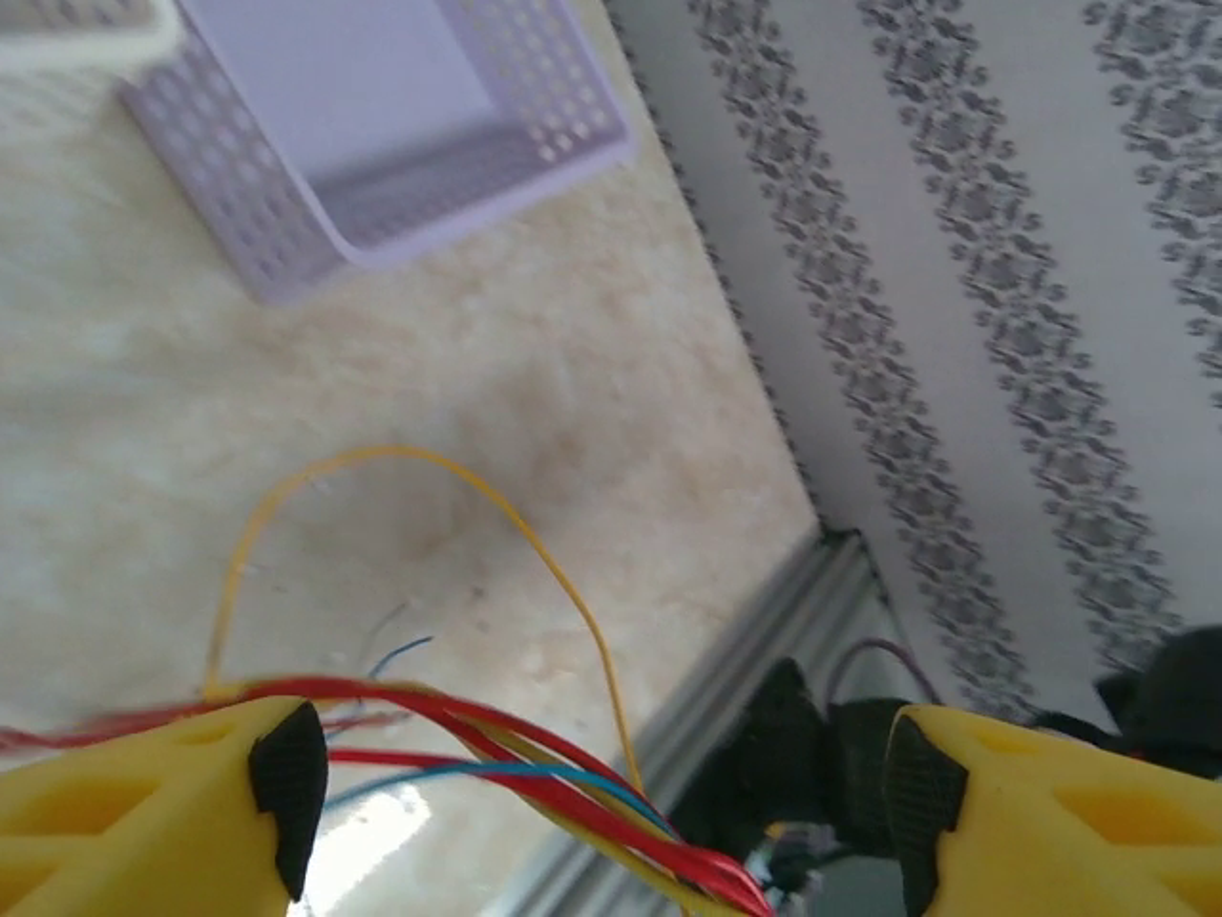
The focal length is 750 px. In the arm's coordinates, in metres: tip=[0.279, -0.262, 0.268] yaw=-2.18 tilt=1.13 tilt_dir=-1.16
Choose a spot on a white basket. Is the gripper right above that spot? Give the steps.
White basket: at (69, 52)
Going straight down, the gripper lands at: (46, 769)
Gap right in the picture ~ -0.070 m (measured in the arm's xy plane; from this camera angle, the point appears right of the landing spot)
Gap up in the picture ~ 0.204 m
Picture right, in the arm's axes = (cos(yaw), sin(yaw)) = (cos(-2.18), sin(-2.18)) = (-0.572, -0.820)
Picture up, in the arm's axes = (-sin(yaw), cos(yaw)) = (0.820, -0.572)
Move = gap right * picture right + gap up * picture up = -0.070 * (-0.572, -0.820) + 0.204 * (0.820, -0.572) = (0.207, -0.059) m
Goal = tip + move = (0.279, -0.262) + (0.207, -0.059) = (0.486, -0.321) m
Length of the move = sqrt(0.207**2 + (-0.059)**2) = 0.215 m
Lined up (within 0.02 m)? 0.215 >= 0.02, so no
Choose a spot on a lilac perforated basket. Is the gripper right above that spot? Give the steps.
Lilac perforated basket: at (337, 134)
Going straight down, the gripper lands at: (46, 769)
Gap right in the picture ~ 0.044 m
Gap up in the picture ~ 0.316 m
Picture right, in the arm's axes = (cos(yaw), sin(yaw)) = (cos(-2.18), sin(-2.18)) = (-0.572, -0.820)
Picture up, in the arm's axes = (-sin(yaw), cos(yaw)) = (0.820, -0.572)
Move = gap right * picture right + gap up * picture up = 0.044 * (-0.572, -0.820) + 0.316 * (0.820, -0.572) = (0.234, -0.217) m
Goal = tip + move = (0.279, -0.262) + (0.234, -0.217) = (0.513, -0.479) m
Length of the move = sqrt(0.234**2 + (-0.217)**2) = 0.319 m
Lined up (within 0.02 m)? 0.319 >= 0.02, so no
